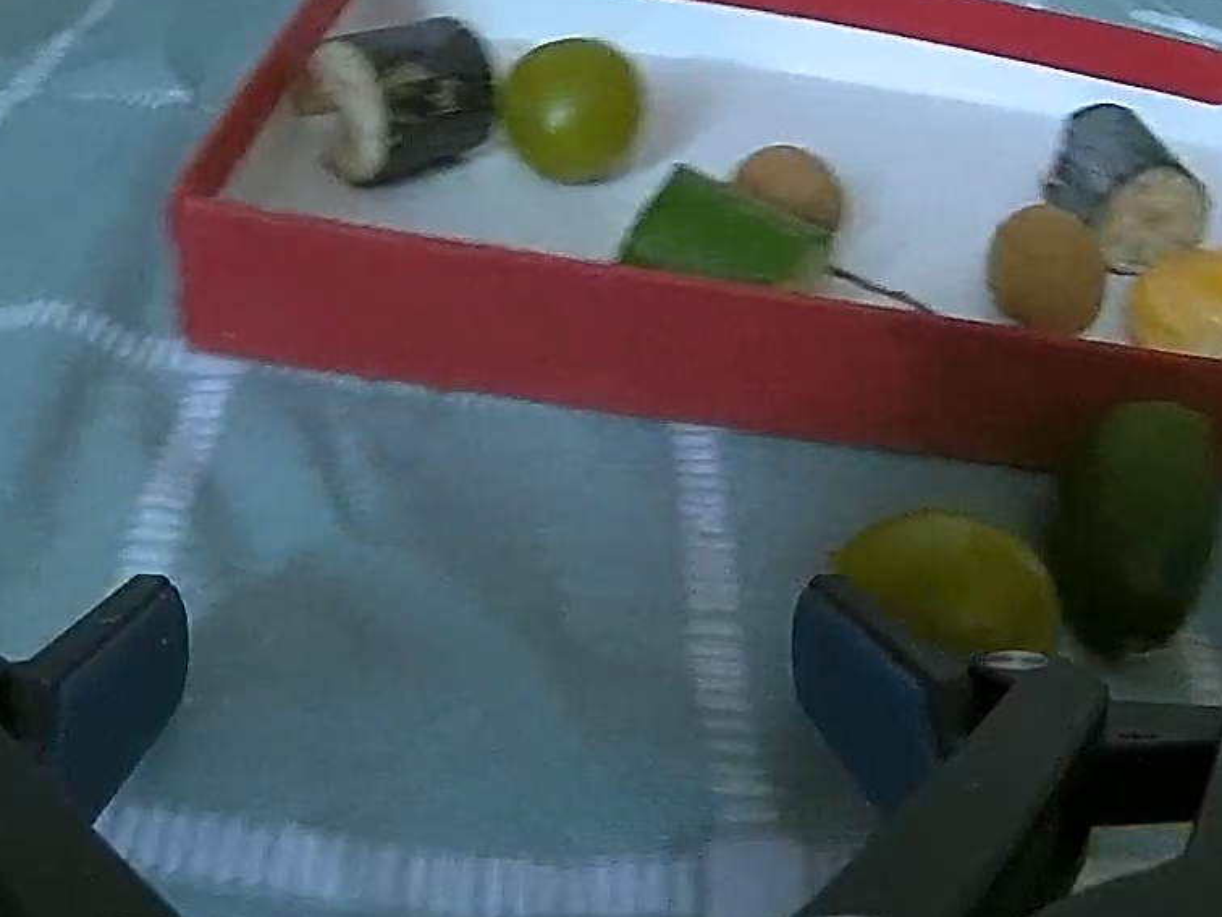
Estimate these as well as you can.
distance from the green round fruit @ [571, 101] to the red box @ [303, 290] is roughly 9.0 centimetres
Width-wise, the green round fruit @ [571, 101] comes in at 3.4 centimetres.
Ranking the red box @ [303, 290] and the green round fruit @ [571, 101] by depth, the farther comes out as the green round fruit.
